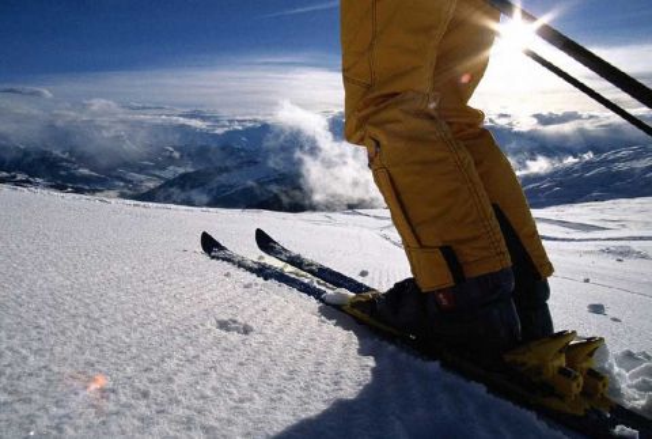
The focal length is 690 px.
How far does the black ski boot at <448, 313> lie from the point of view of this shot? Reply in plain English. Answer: In this image, the depth of the black ski boot at <448, 313> is roughly 1.21 m.
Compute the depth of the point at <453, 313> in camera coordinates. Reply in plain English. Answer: The camera sees the point at <453, 313> at a depth of 1.20 m.
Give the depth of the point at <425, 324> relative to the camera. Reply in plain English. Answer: In camera coordinates, the point at <425, 324> has a depth of 1.25 m.
